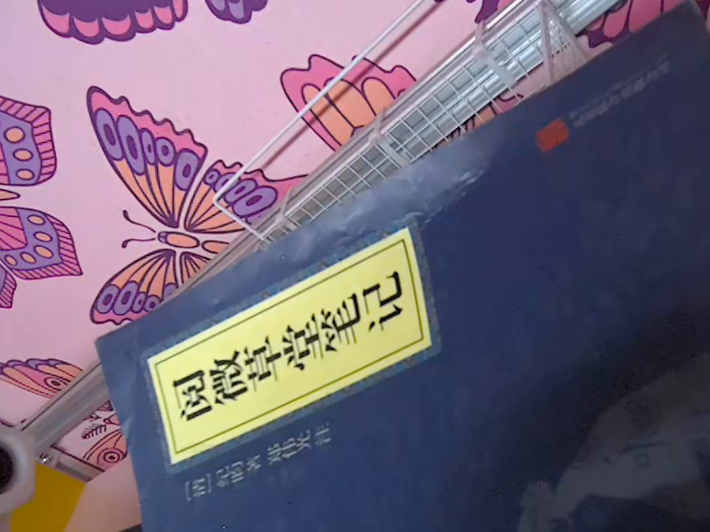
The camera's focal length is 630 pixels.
### Do you know how wide the yellow title label is in mm? Answer in a sentence.
The yellow title label is roughly 27 millimetres across.

### Need depth of the yellow title label from the camera. In mm, please. Answer in a sentence.
The depth of the yellow title label is 139 millimetres.

